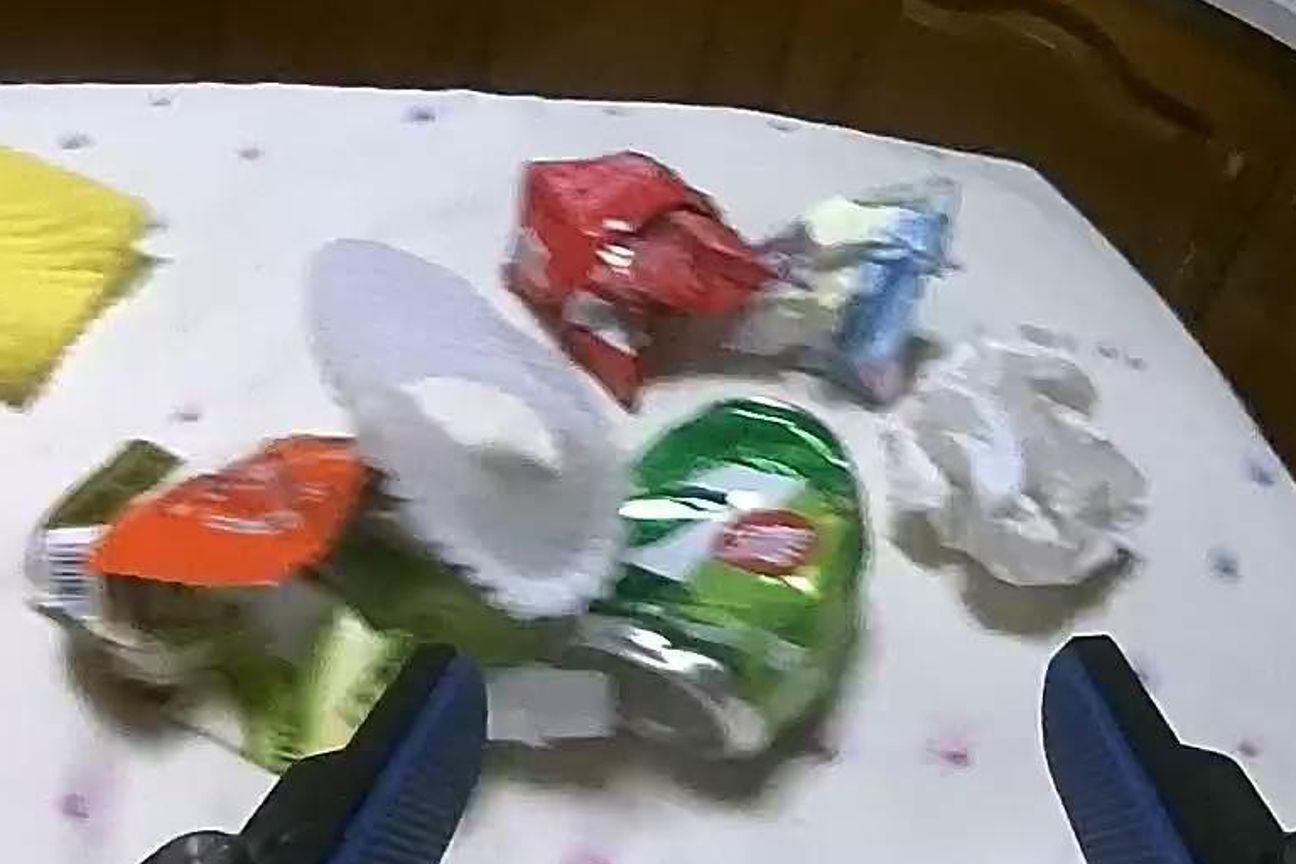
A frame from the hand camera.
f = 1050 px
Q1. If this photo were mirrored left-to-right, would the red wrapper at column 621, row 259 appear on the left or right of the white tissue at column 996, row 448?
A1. right

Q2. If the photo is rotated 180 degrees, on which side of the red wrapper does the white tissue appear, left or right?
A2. left

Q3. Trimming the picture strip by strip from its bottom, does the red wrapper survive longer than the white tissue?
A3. yes

